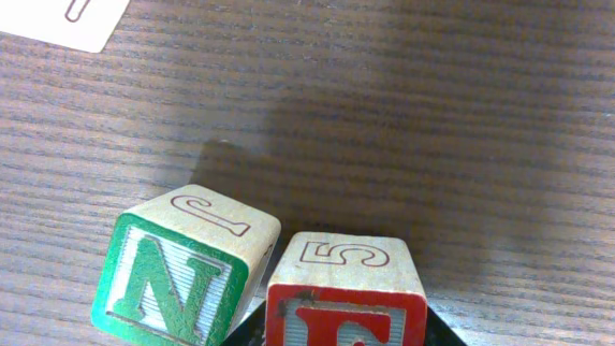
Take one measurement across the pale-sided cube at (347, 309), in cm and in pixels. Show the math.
Physical size ≈ 3.0 cm
Edge pixels: (266, 309), (426, 309)
Apparent size = 426 - 266 = 160 px
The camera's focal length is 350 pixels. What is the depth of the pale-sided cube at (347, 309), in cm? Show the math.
Depth = focal length × physical size / apparent size = 350 × 3.0 / 160 = 6.6 cm
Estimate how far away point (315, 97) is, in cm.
9.2
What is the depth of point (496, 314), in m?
0.10
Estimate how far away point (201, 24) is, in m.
0.09
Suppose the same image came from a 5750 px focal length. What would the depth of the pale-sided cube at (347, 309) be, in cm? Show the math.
Depth = focal length × physical size / apparent size = 5750 × 3.0 / 160 = 107.8 cm
